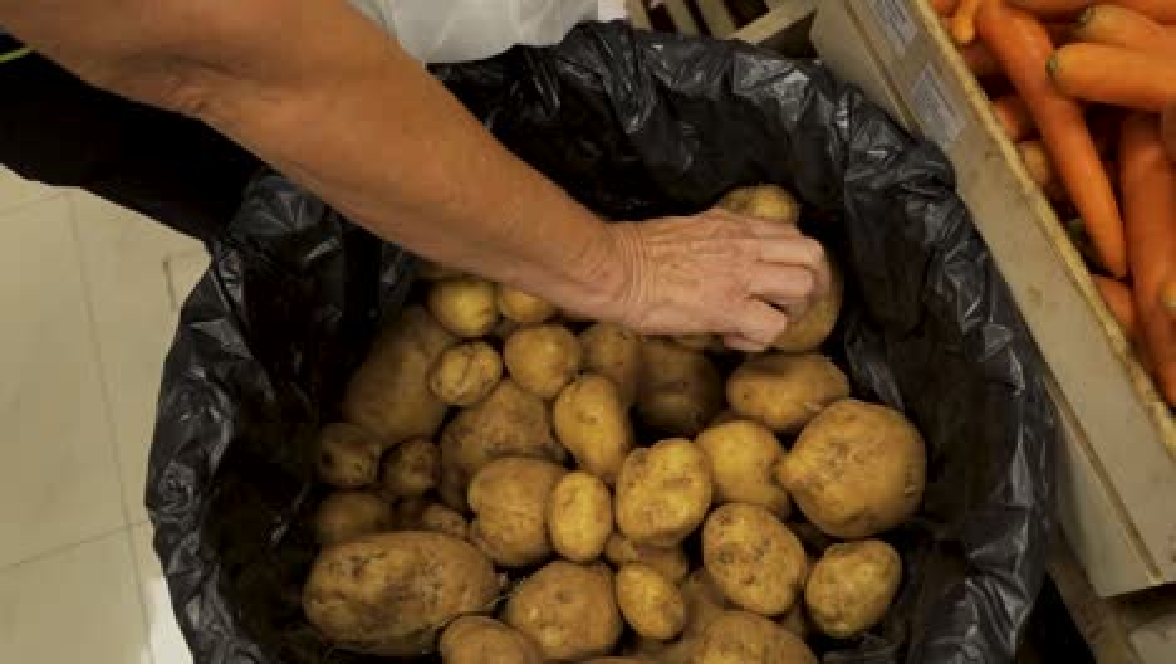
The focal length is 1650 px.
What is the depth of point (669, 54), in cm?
106.8
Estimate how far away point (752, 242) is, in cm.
103.5
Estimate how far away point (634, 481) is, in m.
1.02
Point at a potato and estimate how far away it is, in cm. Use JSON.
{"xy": [395, 592], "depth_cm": 100.2}
